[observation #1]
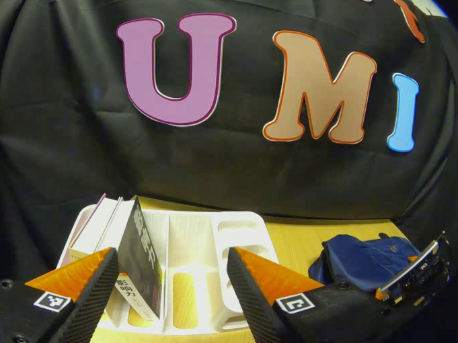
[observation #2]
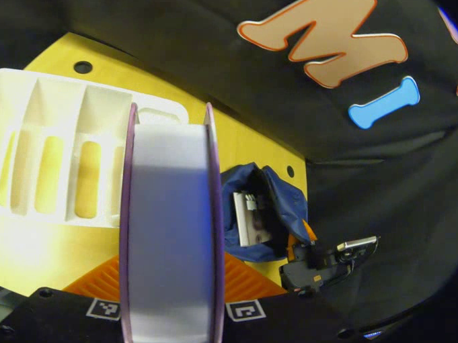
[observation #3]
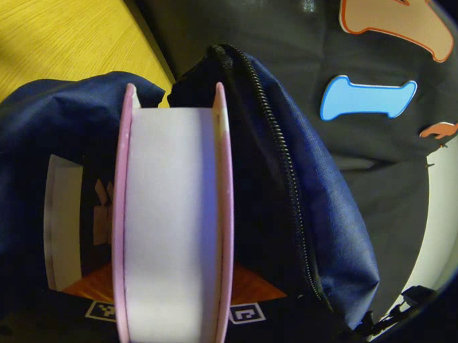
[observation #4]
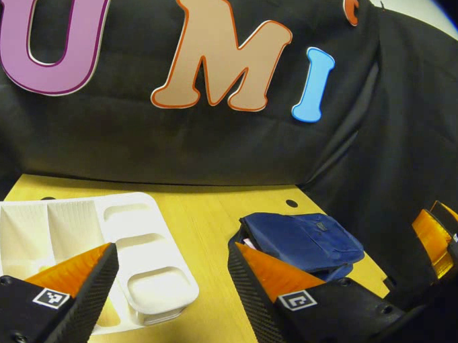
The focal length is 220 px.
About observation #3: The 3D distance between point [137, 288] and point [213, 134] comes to 0.069 m.
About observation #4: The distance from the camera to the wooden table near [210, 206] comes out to 0.643 m.
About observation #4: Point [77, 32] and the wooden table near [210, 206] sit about 0.603 m from each other.
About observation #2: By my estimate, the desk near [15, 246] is 0.237 m from the camera.
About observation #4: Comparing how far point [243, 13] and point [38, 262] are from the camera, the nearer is point [38, 262].
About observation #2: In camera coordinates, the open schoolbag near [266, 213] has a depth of 0.582 m.
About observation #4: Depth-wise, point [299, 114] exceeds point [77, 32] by 0.380 m.
